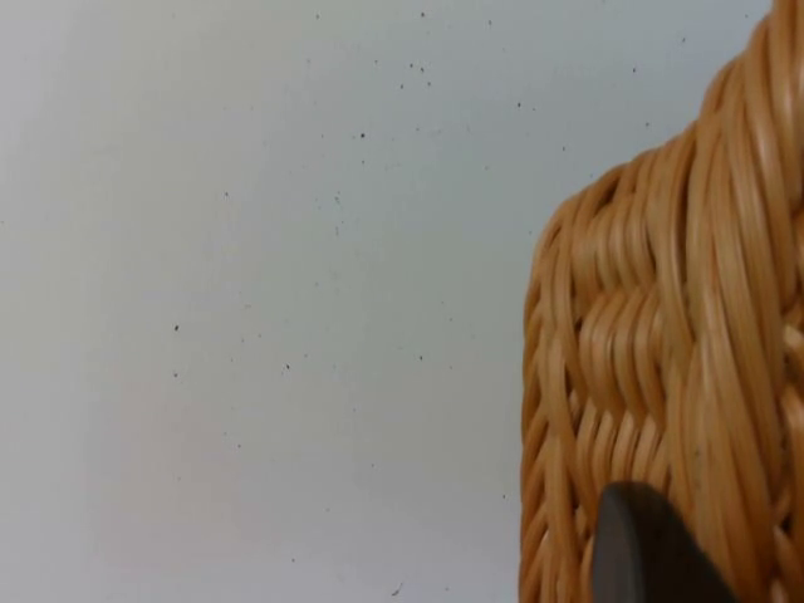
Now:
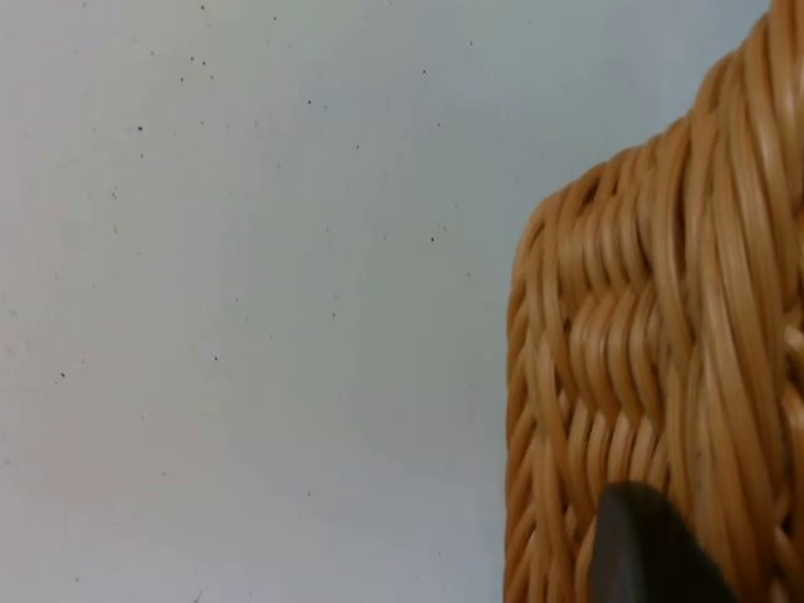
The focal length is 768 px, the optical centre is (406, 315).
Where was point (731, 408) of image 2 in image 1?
moved
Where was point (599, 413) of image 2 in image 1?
moved
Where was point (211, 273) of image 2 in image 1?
[425, 265]
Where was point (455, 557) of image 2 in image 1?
hidden
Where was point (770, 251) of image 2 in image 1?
moved
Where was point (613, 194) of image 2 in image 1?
moved
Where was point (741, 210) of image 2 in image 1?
moved
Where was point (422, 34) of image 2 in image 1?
[640, 21]
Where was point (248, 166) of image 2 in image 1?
[463, 159]
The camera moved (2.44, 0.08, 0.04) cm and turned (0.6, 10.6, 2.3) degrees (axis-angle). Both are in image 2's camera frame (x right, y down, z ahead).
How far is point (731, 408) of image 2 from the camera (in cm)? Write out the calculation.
Same point in image 1: it moved, so can't triangulate
Estimated depth ≈ 11.1 cm
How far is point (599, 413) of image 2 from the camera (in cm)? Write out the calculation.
Same point in image 1: it moved, so can't triangulate
Estimated depth ≈ 14.3 cm
